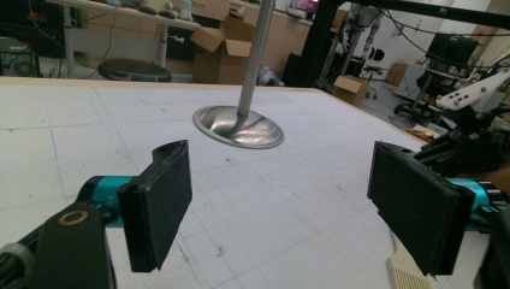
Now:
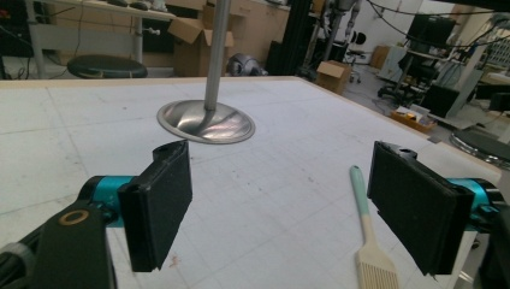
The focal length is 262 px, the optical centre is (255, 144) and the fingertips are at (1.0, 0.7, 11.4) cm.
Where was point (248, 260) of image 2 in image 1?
[287, 257]
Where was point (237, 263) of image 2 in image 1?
[277, 258]
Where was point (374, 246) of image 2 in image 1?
[405, 254]
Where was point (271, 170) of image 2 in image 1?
[302, 176]
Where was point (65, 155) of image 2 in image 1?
[116, 149]
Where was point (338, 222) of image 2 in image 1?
[369, 229]
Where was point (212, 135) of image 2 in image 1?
[243, 139]
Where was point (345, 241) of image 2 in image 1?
[377, 247]
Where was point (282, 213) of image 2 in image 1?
[315, 217]
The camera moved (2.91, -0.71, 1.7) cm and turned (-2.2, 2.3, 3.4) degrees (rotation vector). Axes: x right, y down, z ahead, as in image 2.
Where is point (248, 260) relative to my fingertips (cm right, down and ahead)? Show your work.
In image 1: (287, 257)
Lens distortion: small
With the camera's turn undone = (287, 257) rotated by (2.2, -2.3, -3.4) degrees = (282, 243)
Parallax in x = 282 − 248 = 34 px
Pixels from centre = 282 − 255 = 27 px
Depth = (focal length × move right − pixels from centre × move ahead) / parallax = (262 × 2.91 − 27 × 1.7) / 34 = (762.42 − 45.9) / 34 = 716.52 / 34 = 21.1 cm
Right of the camera = (x − centre x) × depth / focal length = (248 − 255) × 21.1 / 262 = -0.6 cm
Down from the camera = (y − centre y) × depth / focal length = (260 − 144) × 21.1 / 262 = 9.3 cm
Offset = (right, down, depth) − fingertips = (-0.6, 9.3, 21.1) − (1.0, 0.7, 11.4) = (-1.6, 8.6, 9.7) cm
Would the fingertips close on that exact spot? no
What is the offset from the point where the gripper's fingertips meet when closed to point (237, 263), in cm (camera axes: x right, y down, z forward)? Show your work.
In image 1: (277, 258)
Lens distortion: small
With the camera's turn undone = (277, 258) rotated by (2.2, -2.3, -3.4) degrees = (272, 245)
Parallax in x = 272 − 237 = 35 px
Pixels from centre = 272 − 255 = 17 px
Depth = (focal length × move right − pixels from centre × move ahead) / parallax = (262 × 2.91 − 17 × 1.7) / 35 = (762.42 − 28.9) / 35 = 733.52 / 35 = 21.0 cm
Right of the camera = (x − centre x) × depth / focal length = (237 − 255) × 21.0 / 262 = -1.4 cm
Down from the camera = (y − centre y) × depth / focal length = (263 − 144) × 21.0 / 262 = 9.5 cm
Offset = (right, down, depth) − fingertips = (-1.4, 9.5, 21.0) − (1.0, 0.7, 11.4) = (-2.4, 8.8, 9.6) cm
Would the fingertips close on that exact spot? no
